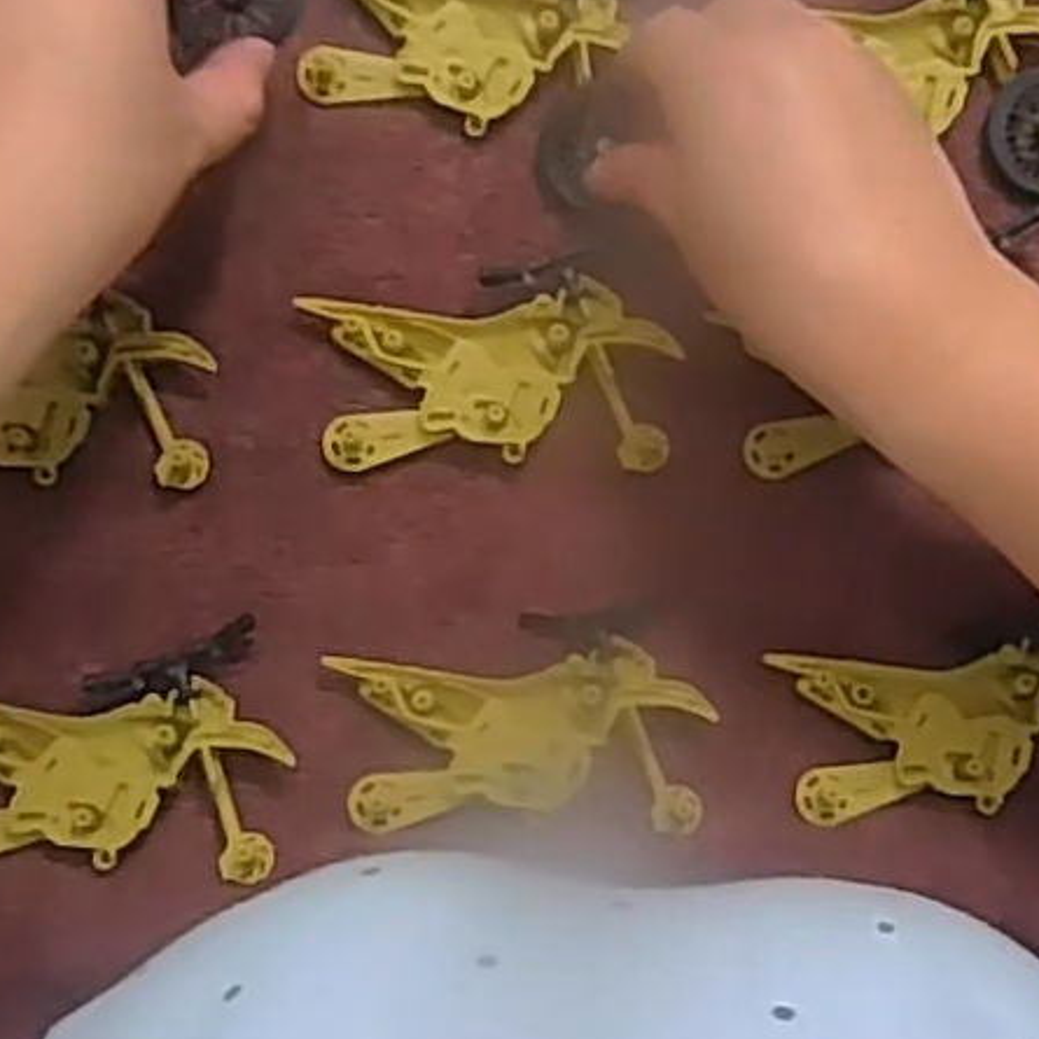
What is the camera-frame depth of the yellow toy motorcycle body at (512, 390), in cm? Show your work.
Opposite edges: (335, 346), (680, 343)
Physical size parallel to the image plane ≈ 9.9 cm
Apparent size = √((680 − 335)² + (346 − 343)²) = 345 px
Focal length ≈ 1410 px
Depth = focal length × physical size ÷ apparent size = 1410 × 9.9 ÷ 345 = 40.5 cm
